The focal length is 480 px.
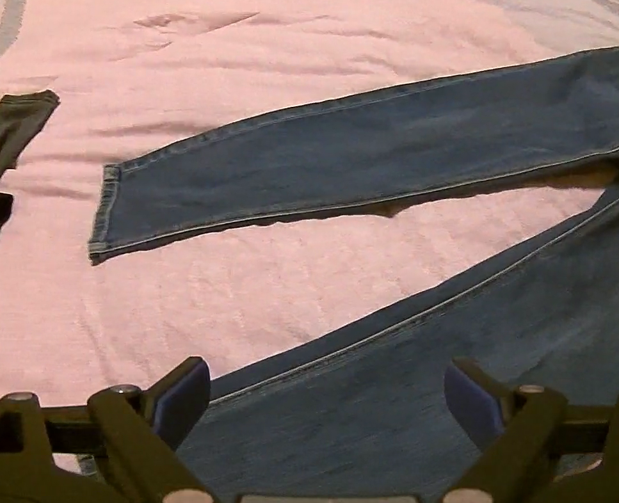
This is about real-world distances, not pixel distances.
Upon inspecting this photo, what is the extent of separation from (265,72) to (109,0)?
46.4 cm

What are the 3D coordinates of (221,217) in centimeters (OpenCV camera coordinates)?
(-9.0, -3.4, 48.1)

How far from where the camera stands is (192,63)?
0.651 metres

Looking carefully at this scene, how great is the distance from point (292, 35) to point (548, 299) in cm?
50.7

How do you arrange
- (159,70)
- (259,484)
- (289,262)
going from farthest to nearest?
(159,70) → (289,262) → (259,484)

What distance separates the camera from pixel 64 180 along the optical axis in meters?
0.564

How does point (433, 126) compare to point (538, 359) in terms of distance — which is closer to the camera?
point (538, 359)

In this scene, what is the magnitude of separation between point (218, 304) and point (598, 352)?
0.334m

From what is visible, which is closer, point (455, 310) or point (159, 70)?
point (455, 310)

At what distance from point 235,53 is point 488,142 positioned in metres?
0.378

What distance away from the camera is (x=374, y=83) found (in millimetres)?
582

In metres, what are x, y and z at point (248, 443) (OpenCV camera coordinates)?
(-0.048, 0.144, 0.341)

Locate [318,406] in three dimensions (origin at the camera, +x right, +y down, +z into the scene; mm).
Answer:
(6, 117, 349)

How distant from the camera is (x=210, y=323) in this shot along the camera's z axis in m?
0.413

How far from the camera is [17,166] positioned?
589 millimetres

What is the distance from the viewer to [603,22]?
60.7cm

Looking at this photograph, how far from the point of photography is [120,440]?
7.9cm

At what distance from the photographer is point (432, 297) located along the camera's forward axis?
38.9 cm

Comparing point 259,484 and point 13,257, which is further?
point 13,257

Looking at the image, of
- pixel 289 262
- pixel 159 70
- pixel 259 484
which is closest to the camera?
pixel 259 484

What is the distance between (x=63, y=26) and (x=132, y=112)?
1.283 feet

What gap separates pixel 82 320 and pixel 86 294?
32 millimetres

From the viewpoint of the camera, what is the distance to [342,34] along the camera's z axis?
2.102ft
